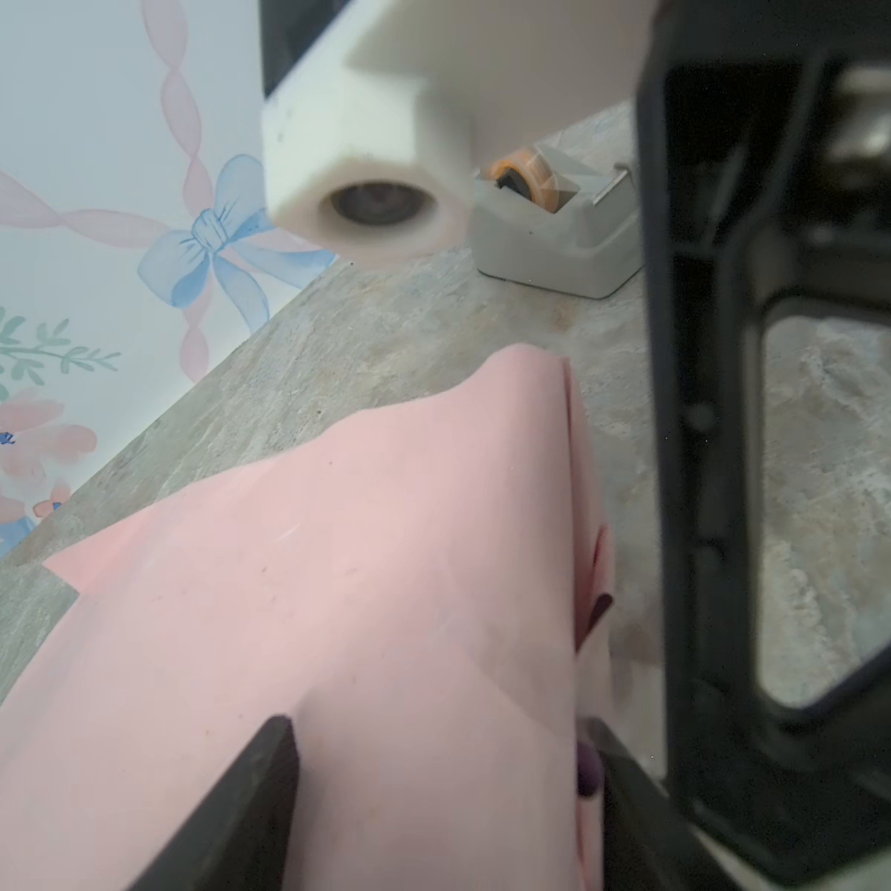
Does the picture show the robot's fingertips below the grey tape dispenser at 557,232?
yes

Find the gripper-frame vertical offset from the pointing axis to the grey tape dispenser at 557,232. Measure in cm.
up by 6.7 centimetres

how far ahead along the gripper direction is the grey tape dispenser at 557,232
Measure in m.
~0.213 metres

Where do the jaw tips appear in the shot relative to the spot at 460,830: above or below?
above

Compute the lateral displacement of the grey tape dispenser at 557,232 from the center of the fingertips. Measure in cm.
right by 5.9 centimetres

